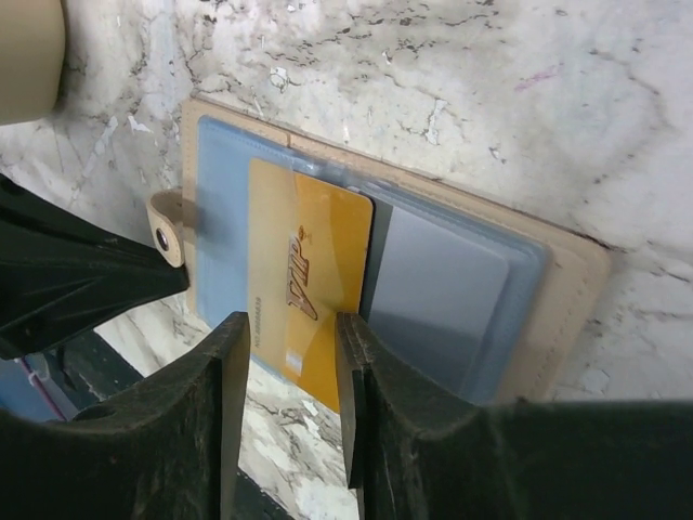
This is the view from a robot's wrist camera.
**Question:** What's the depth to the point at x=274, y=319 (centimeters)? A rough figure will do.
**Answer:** 19cm

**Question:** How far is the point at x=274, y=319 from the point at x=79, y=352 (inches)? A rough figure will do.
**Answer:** 11in

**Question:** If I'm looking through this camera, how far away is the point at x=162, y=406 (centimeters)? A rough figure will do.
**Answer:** 7cm

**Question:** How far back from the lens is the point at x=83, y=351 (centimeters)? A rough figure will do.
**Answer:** 37cm

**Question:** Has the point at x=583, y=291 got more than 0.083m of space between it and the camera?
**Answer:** yes

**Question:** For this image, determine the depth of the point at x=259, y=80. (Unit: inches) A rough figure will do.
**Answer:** 6in

